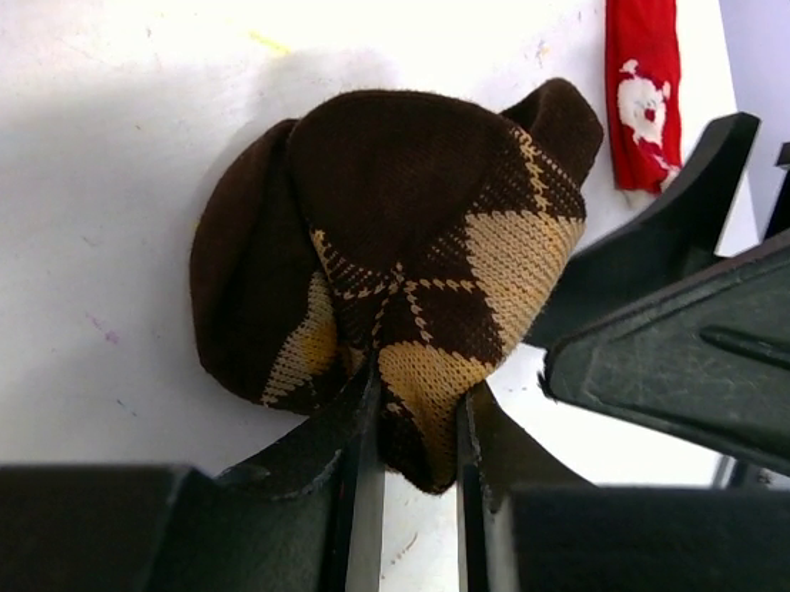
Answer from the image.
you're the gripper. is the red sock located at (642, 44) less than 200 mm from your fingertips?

No

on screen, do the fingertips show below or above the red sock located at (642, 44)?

Below

